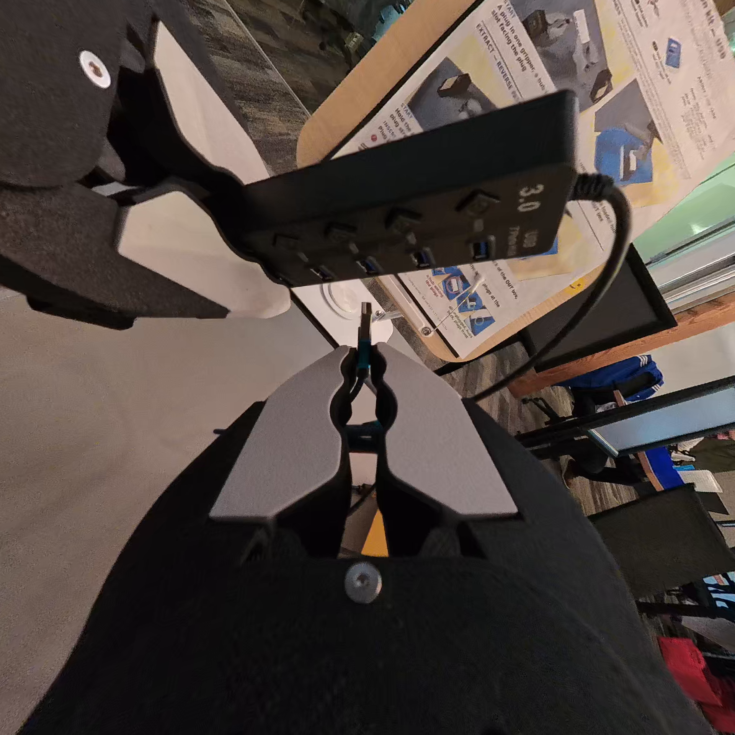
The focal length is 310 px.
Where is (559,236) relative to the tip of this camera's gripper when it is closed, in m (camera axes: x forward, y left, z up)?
(0.206, -0.219, 0.143)

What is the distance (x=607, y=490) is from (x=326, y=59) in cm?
619.5

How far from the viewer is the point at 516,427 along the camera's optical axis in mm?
2810

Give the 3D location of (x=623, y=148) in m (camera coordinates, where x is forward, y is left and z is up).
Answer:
(0.328, -0.271, 0.232)

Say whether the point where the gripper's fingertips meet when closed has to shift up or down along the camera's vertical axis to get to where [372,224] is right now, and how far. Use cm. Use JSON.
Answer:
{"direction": "up", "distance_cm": 4.0}

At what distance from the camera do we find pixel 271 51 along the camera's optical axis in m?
2.448

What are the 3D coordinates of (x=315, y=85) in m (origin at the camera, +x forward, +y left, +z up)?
(2.795, 0.474, 2.555)

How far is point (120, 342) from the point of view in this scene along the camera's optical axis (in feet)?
0.905

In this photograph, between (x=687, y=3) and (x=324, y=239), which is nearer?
(x=324, y=239)

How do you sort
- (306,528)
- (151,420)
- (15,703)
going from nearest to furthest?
(306,528)
(15,703)
(151,420)

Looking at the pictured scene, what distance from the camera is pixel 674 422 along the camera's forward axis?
73.8cm

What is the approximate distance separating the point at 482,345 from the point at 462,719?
0.403 meters

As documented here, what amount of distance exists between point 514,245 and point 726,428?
1.054 meters

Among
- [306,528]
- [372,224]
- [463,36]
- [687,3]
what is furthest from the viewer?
[687,3]

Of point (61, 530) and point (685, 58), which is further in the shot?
point (685, 58)

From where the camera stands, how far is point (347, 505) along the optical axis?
0.081 metres

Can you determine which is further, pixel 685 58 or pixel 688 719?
pixel 685 58

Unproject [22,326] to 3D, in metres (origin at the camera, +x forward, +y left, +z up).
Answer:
(0.234, 0.262, 0.031)

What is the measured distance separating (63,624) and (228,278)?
25.3cm

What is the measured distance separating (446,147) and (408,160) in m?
0.011

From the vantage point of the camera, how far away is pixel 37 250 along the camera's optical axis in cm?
6.1

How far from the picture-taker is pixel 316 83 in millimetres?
2821

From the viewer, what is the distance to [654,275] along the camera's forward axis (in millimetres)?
3235

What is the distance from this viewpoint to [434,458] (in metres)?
0.077

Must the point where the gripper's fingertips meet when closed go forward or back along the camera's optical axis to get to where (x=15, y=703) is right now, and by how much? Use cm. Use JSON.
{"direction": "forward", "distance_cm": 2.7}

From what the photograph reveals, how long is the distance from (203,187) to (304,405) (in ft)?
0.301

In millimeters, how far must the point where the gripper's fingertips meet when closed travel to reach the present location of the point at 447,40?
351
